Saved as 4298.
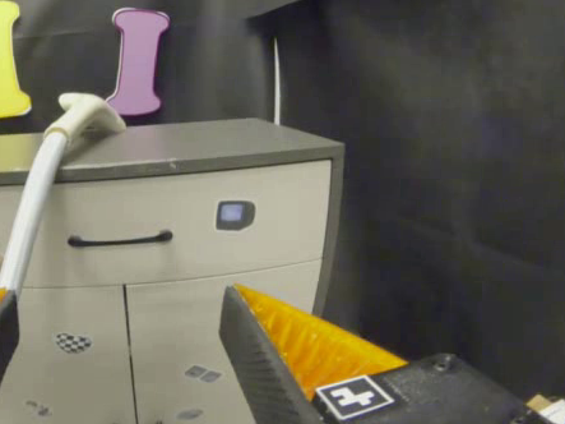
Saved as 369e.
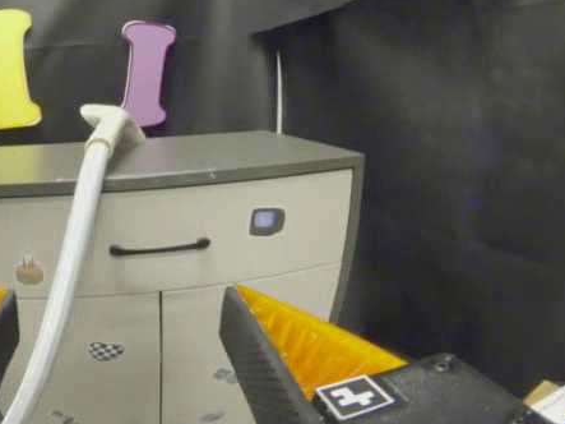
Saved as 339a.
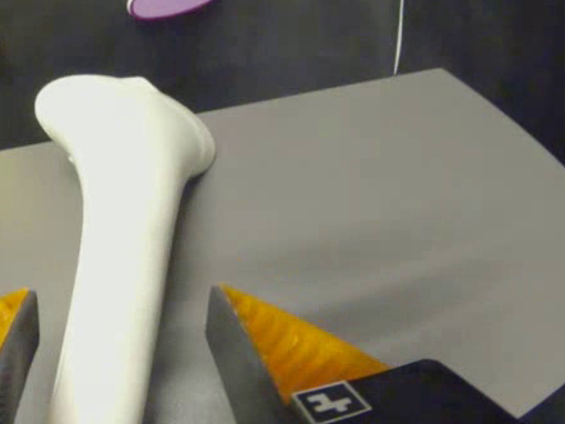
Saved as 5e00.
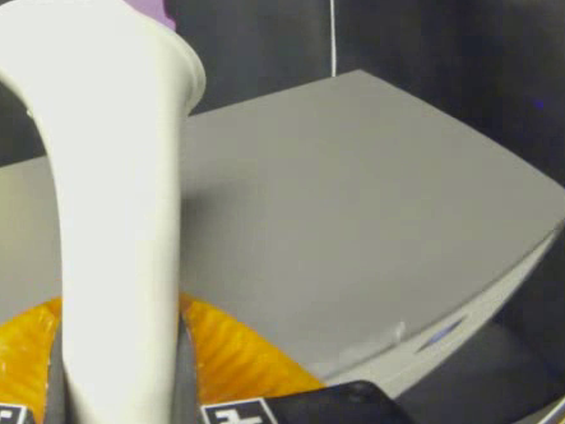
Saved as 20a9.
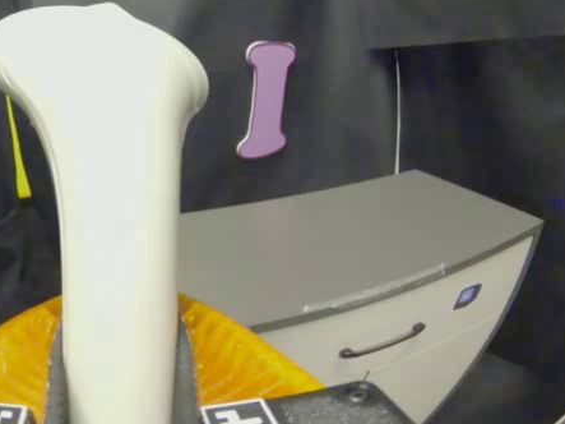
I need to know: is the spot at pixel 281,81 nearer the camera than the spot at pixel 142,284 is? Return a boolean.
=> false
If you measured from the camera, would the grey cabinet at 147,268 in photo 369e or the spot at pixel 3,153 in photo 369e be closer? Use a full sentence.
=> Comparing the grey cabinet at 147,268 in photo 369e with the spot at pixel 3,153 in photo 369e, the nearer to the camera is the grey cabinet at 147,268 in photo 369e.
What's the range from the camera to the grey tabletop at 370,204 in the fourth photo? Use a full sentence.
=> Measured from the camera, the grey tabletop at 370,204 in the fourth photo is 29.2 centimetres away.
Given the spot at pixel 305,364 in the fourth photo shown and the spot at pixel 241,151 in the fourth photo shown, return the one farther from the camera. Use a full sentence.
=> Of the spot at pixel 305,364 in the fourth photo shown and the spot at pixel 241,151 in the fourth photo shown, the camera is farther from the spot at pixel 241,151 in the fourth photo shown.
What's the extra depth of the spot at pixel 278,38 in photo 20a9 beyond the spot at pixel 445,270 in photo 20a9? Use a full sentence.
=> The spot at pixel 278,38 in photo 20a9 sits deeper in the scene than the spot at pixel 445,270 in photo 20a9, by 39.3 centimetres.
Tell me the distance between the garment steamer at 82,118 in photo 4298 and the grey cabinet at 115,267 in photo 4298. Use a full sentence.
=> From the garment steamer at 82,118 in photo 4298 to the grey cabinet at 115,267 in photo 4298 it is 20.7 centimetres.
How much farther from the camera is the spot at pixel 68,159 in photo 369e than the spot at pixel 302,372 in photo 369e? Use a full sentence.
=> Behind the spot at pixel 302,372 in photo 369e, at a greater camera distance, sits the spot at pixel 68,159 in photo 369e, by 37.8 centimetres.
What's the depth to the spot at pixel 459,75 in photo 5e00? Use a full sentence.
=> The spot at pixel 459,75 in photo 5e00 has a depth from the camera of 51.9 centimetres.
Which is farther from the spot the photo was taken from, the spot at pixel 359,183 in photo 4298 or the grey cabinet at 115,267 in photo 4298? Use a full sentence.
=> Seen from the camera, of the spot at pixel 359,183 in photo 4298 and the grey cabinet at 115,267 in photo 4298 the further one is the spot at pixel 359,183 in photo 4298.
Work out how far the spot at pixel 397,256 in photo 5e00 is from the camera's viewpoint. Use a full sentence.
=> The spot at pixel 397,256 in photo 5e00 is at a depth of 25.4 centimetres.
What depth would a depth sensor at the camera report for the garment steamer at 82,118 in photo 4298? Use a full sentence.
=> Along the camera's viewing axis, the garment steamer at 82,118 in photo 4298 is 42.7 centimetres out.
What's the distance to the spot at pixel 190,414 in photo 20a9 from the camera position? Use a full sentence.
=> The range from the camera to the spot at pixel 190,414 in photo 20a9 is 8.0 centimetres.
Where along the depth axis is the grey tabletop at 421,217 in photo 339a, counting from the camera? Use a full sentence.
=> The photo places the grey tabletop at 421,217 in photo 339a at a depth of 22.2 centimetres.
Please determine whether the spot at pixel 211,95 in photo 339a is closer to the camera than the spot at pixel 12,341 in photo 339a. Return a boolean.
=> false
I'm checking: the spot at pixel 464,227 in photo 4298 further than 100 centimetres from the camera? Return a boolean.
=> false
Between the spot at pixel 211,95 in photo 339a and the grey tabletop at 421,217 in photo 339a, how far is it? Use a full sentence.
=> Between the grey tabletop at 421,217 in photo 339a and the spot at pixel 211,95 in photo 339a, the distance is 46.6 centimetres.
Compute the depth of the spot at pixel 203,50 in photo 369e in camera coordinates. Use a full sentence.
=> The photo places the spot at pixel 203,50 in photo 369e at a depth of 94.5 centimetres.
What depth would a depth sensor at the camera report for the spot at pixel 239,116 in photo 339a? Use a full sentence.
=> The range from the camera to the spot at pixel 239,116 in photo 339a is 29.1 centimetres.
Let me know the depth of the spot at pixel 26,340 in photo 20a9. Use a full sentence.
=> The z-distance from the camera to the spot at pixel 26,340 in photo 20a9 is 9.7 centimetres.
